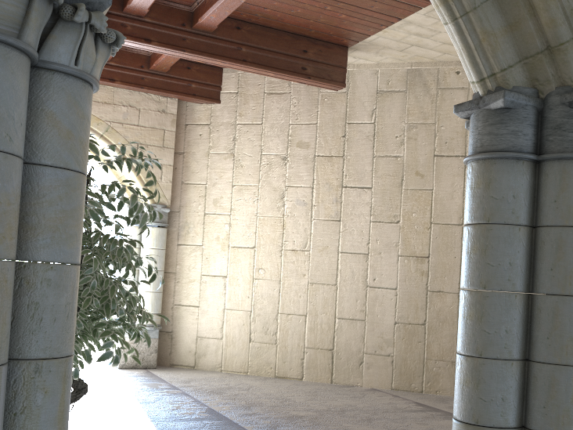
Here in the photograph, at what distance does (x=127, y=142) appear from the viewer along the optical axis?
7510 millimetres

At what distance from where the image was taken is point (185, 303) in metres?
7.71

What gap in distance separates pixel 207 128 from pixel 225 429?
4004 millimetres

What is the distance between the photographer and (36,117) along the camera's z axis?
1711 millimetres

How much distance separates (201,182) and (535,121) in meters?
5.70

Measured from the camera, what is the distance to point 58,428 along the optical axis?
1.72 m

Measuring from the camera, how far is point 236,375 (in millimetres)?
7278

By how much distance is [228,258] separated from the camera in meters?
7.59

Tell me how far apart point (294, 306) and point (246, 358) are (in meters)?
0.78

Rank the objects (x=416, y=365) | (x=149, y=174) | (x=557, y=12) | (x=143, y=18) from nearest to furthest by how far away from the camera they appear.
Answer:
(x=557, y=12) < (x=149, y=174) < (x=143, y=18) < (x=416, y=365)

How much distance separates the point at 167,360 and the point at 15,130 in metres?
6.43

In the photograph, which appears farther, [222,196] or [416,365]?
[222,196]

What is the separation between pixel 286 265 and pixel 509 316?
511 cm

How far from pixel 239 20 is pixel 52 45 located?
15.8ft

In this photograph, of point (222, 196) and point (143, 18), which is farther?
point (222, 196)

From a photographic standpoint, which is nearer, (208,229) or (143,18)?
(143,18)

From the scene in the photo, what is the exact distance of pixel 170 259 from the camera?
7.83 meters

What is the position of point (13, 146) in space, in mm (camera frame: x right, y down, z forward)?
(-597, -147, 1578)

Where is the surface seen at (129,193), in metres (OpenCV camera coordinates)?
(-1.69, -0.23, 7.64)

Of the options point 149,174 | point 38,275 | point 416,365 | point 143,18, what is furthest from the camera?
point 416,365

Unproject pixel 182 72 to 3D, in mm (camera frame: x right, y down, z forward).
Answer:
(-1107, -1524, 7663)

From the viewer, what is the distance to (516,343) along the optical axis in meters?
2.31

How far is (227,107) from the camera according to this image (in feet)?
25.6
